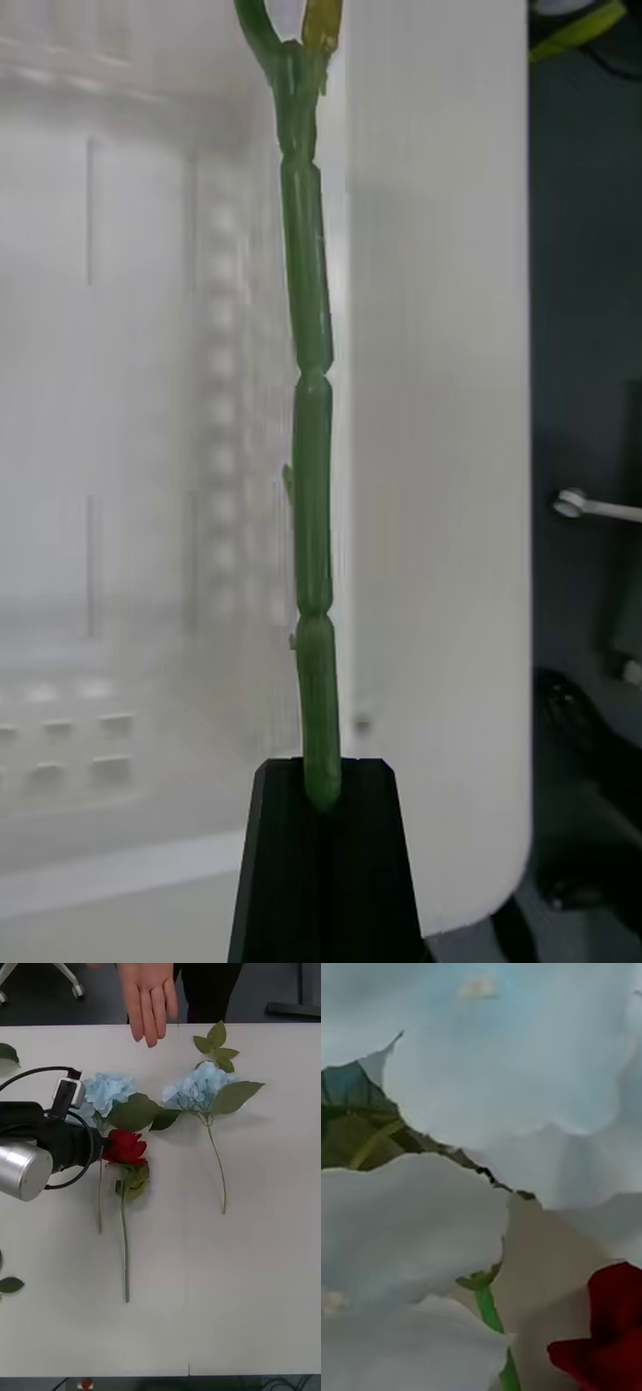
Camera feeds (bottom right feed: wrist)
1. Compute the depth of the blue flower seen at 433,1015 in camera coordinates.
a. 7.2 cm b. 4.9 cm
a
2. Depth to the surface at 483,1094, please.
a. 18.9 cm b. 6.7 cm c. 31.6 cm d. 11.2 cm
b
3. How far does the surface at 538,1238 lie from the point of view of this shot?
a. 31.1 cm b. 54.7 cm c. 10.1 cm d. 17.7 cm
d
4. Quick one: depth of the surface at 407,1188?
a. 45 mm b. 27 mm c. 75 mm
c
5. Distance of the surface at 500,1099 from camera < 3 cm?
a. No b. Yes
a
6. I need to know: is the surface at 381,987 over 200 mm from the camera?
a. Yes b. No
b
